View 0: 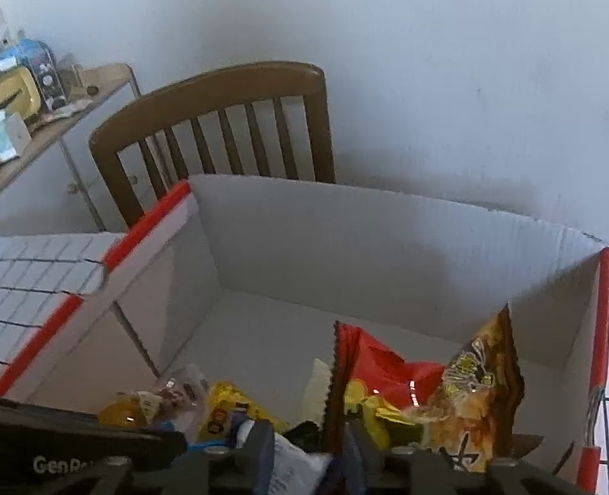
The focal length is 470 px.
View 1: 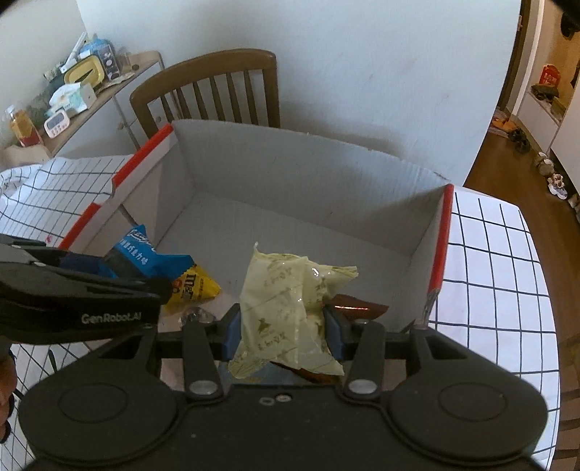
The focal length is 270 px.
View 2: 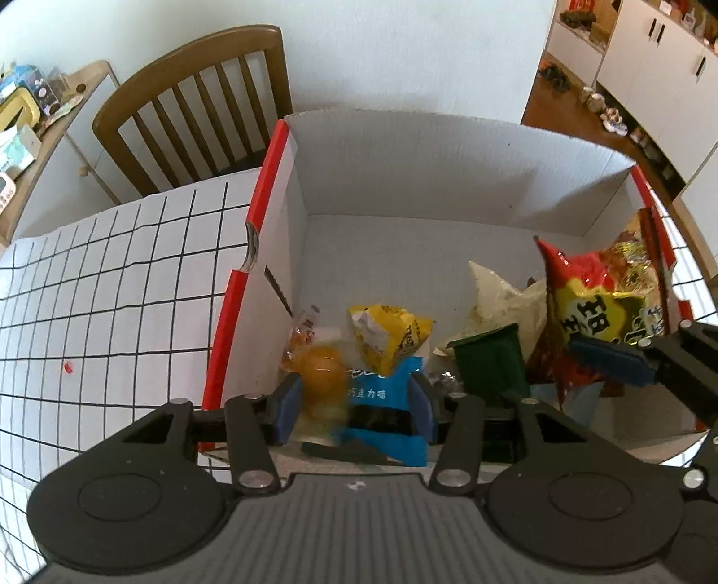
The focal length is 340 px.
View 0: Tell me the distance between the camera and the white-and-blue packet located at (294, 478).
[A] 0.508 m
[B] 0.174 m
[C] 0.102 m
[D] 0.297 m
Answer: B
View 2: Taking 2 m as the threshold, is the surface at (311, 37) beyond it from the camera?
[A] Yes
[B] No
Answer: B
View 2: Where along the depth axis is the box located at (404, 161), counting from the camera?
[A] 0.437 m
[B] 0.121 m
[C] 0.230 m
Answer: C
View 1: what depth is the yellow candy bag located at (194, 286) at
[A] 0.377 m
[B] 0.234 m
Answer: B
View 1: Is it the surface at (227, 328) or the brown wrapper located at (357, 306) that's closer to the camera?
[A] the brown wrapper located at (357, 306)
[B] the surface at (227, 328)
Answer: B
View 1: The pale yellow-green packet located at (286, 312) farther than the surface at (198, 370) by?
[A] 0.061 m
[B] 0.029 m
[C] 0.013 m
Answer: A
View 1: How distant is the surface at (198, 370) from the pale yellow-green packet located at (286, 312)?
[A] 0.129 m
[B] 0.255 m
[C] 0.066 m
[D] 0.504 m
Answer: C
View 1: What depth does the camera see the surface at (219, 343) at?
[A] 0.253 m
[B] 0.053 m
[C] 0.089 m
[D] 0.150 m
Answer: C
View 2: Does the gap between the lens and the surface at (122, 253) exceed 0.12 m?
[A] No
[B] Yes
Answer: B
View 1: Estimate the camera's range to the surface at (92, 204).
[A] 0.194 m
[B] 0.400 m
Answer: A
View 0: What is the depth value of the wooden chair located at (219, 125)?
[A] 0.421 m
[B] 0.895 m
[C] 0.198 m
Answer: B
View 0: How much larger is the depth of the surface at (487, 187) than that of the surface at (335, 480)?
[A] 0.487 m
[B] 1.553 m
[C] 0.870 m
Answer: C
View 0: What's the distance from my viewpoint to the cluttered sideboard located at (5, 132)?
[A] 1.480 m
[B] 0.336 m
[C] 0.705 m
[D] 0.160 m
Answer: C
